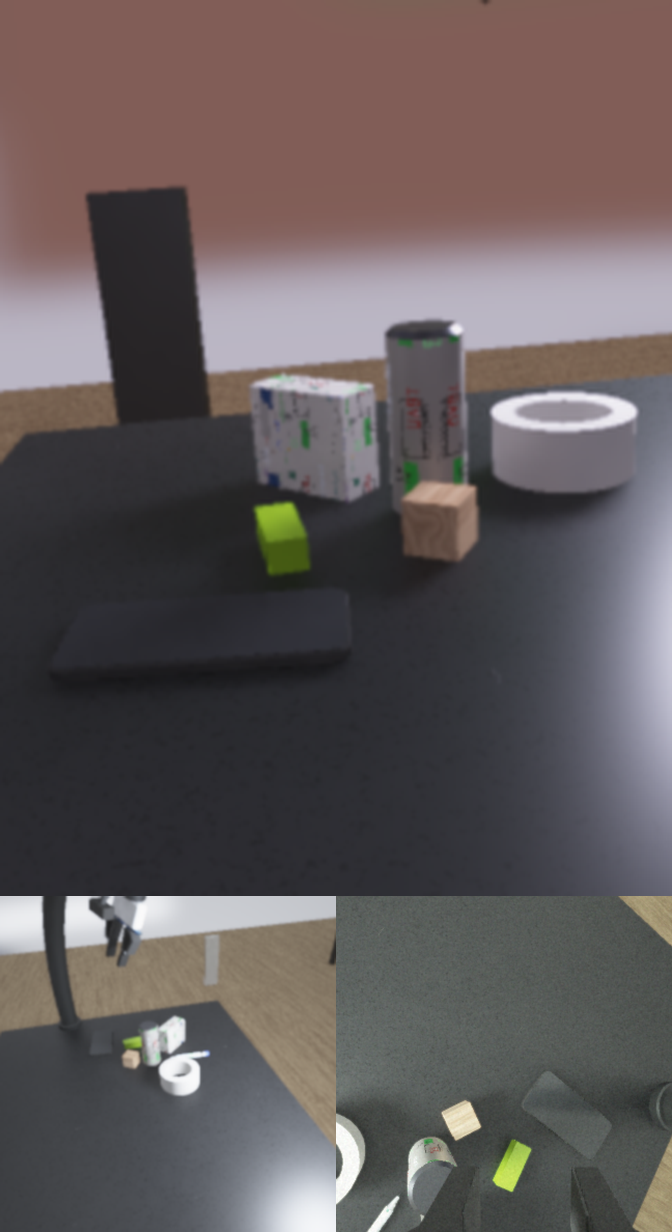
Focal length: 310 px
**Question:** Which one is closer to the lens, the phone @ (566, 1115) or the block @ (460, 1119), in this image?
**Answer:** the block

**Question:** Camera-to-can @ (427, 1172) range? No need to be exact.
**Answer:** approx. 30 cm

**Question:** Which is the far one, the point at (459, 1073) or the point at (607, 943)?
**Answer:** the point at (607, 943)

